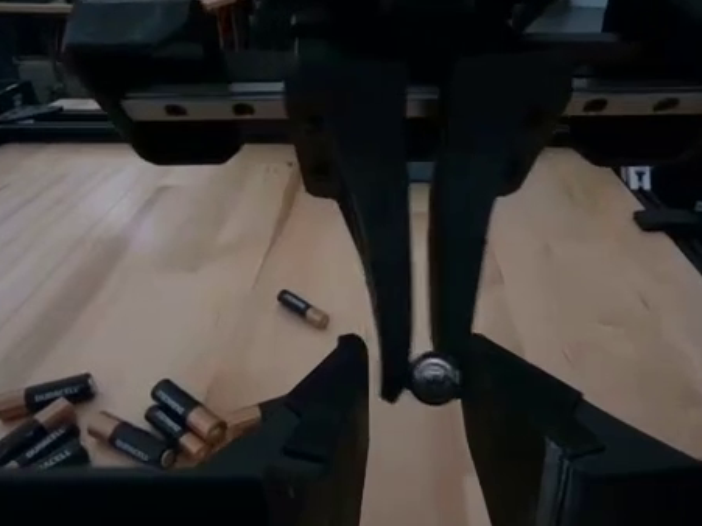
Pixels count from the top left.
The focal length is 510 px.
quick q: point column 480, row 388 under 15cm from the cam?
yep
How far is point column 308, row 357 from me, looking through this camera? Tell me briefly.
The z-distance from the camera to point column 308, row 357 is 31.0cm.
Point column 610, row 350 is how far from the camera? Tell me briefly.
From the viewpoint of this photo, point column 610, row 350 is 30.7cm away.
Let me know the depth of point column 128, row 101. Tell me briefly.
From the lens, point column 128, row 101 is about 14.3cm away.
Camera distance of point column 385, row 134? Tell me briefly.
Point column 385, row 134 has a depth from the camera of 12.2cm.
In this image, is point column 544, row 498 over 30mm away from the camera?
yep
